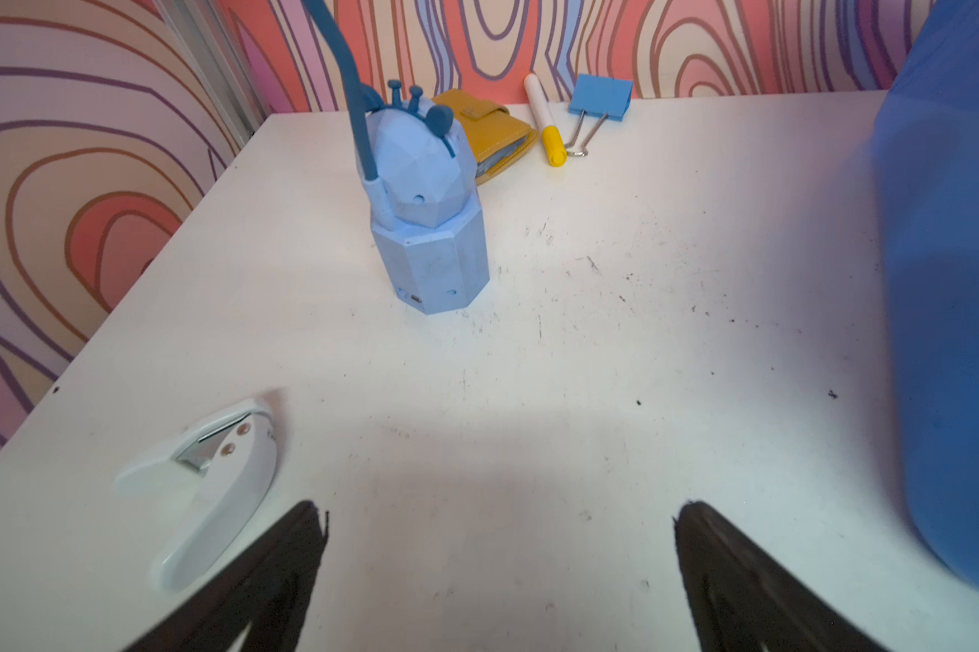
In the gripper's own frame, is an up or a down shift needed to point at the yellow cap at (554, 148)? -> Up
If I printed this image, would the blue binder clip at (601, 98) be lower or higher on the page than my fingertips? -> Higher
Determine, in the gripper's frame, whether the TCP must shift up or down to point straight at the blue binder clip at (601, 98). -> Up
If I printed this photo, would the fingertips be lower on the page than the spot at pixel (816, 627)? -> No
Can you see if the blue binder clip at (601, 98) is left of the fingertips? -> No
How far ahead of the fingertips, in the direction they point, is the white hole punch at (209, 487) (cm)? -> Approx. 4.1 cm
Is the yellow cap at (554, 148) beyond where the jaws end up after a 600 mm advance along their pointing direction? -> No
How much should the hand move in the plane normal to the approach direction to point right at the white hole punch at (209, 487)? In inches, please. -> Left by 4.5 in, down by 1.5 in
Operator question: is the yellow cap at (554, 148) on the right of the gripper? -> Yes
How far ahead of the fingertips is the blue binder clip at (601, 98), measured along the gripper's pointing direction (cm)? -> Approx. 32.1 cm
